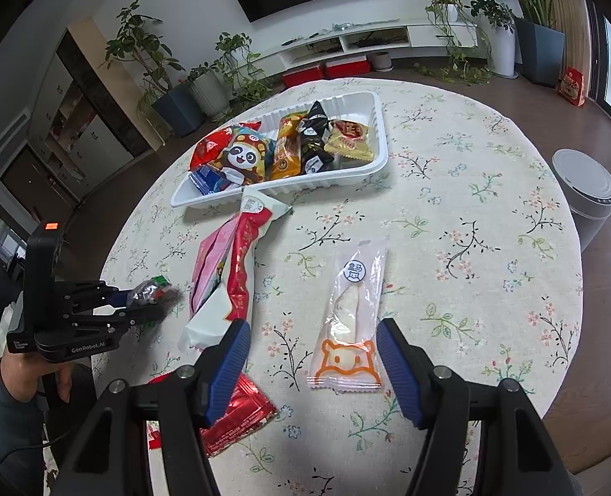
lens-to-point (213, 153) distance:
30.5 centimetres
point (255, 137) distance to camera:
28.1 centimetres
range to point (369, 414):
12.6 centimetres
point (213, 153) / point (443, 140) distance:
28.8 centimetres
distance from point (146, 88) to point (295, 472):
309.8 centimetres
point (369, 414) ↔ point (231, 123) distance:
58.3 centimetres
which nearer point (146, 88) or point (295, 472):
point (295, 472)
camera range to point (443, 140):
24.1 centimetres
